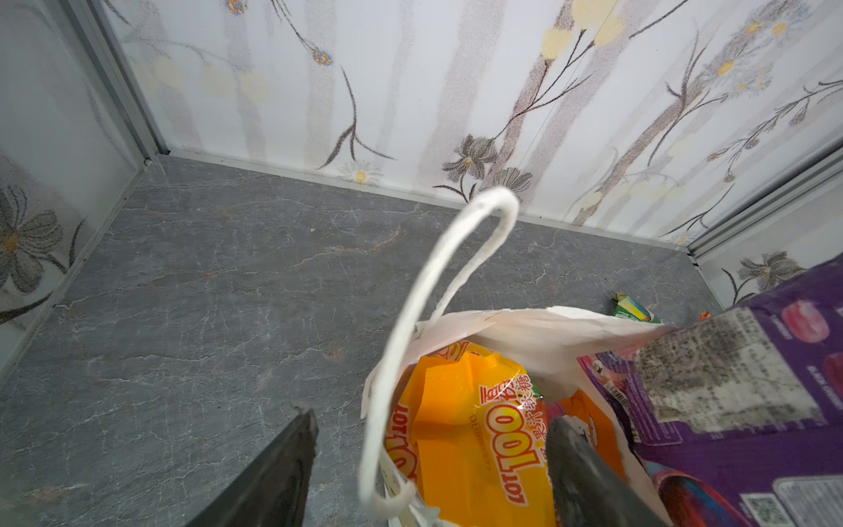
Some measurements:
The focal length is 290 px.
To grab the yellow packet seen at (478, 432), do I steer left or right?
right

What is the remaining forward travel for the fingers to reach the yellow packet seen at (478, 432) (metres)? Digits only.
0.072

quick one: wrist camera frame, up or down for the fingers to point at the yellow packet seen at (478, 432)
down

